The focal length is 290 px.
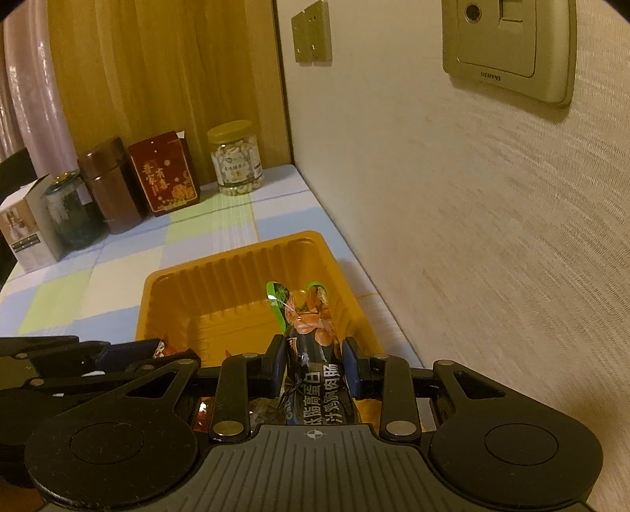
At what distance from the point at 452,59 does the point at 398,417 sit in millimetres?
172

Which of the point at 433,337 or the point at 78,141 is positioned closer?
the point at 433,337

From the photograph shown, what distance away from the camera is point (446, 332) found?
21.8 centimetres

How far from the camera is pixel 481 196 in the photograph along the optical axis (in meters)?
0.15

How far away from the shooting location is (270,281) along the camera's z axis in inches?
13.52

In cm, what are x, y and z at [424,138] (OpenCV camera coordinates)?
(7.7, -9.4, 18.1)

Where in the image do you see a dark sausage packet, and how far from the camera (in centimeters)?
(311, 347), 12.9 centimeters

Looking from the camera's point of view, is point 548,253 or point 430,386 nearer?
point 430,386

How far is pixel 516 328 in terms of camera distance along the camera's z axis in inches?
5.45

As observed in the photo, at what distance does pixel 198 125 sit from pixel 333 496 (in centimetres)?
66.8

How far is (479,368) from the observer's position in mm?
180

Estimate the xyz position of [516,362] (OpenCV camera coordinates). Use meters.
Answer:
(0.121, 0.054, 0.141)

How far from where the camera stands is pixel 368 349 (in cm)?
22.2

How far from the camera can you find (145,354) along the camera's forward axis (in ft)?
0.54

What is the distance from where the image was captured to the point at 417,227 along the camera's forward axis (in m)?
0.23

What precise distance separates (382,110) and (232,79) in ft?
1.47

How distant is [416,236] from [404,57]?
14.5cm

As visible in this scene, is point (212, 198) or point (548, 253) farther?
point (212, 198)
